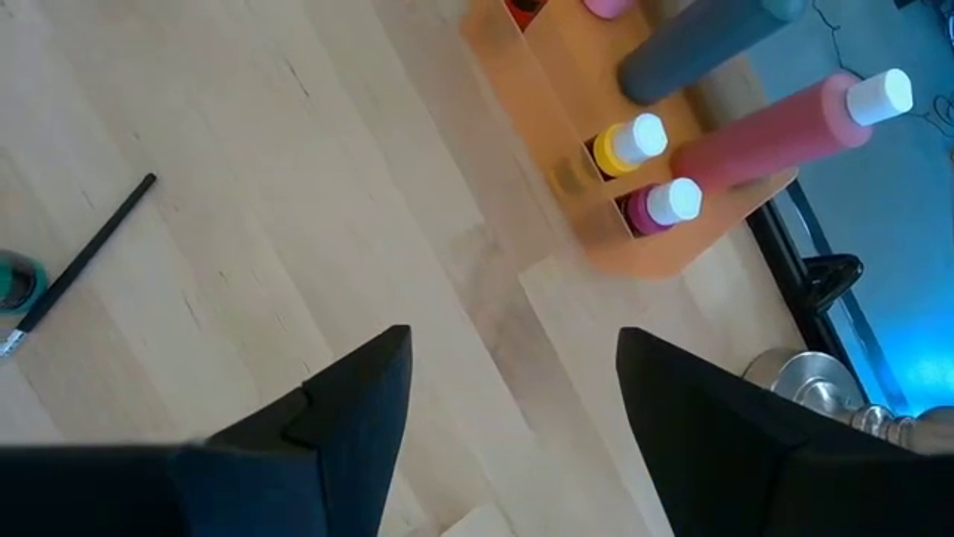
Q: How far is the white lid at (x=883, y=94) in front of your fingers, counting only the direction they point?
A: 0.207 m
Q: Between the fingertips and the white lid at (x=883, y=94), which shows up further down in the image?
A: the fingertips
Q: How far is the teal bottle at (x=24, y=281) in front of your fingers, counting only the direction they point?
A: 0.129 m
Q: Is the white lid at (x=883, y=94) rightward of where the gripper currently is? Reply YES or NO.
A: YES
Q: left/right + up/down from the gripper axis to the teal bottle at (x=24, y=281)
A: left 0.239 m / down 0.038 m
